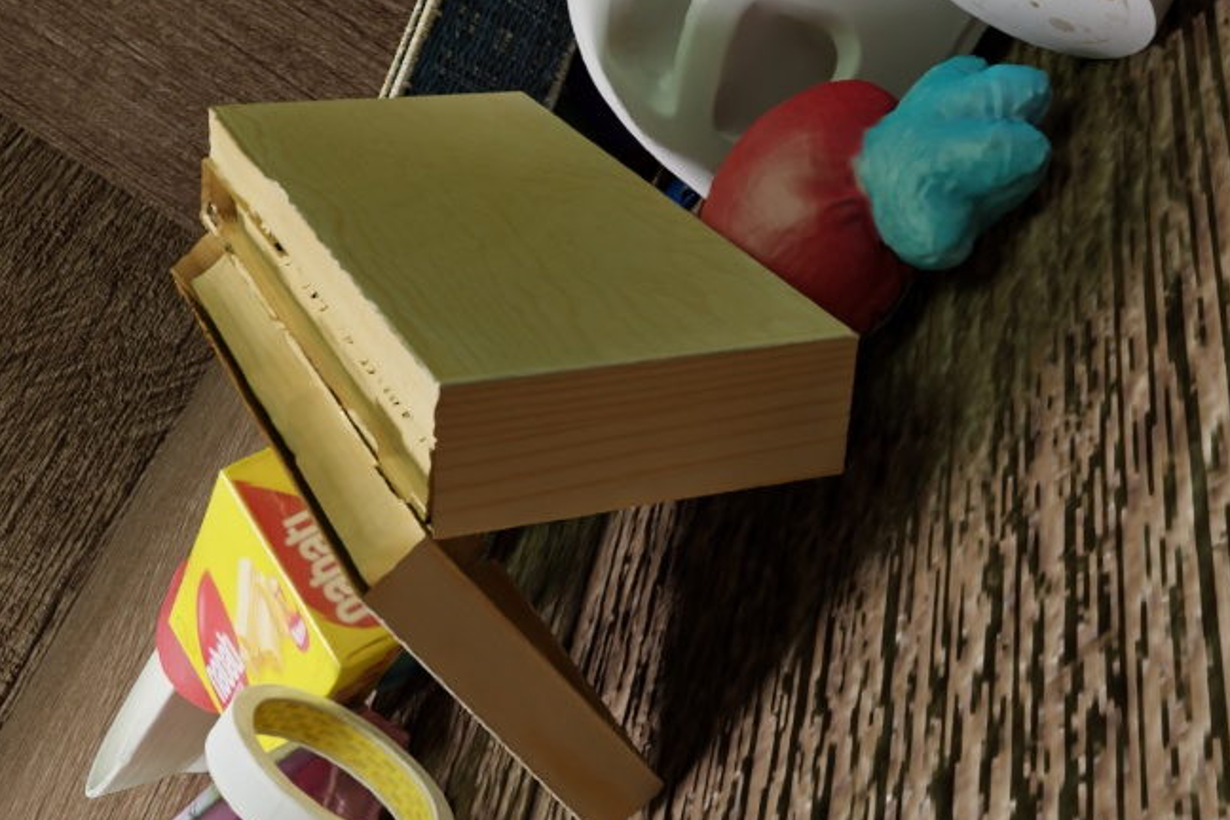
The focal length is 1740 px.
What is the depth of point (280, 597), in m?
0.72
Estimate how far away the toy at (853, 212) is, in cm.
54.4
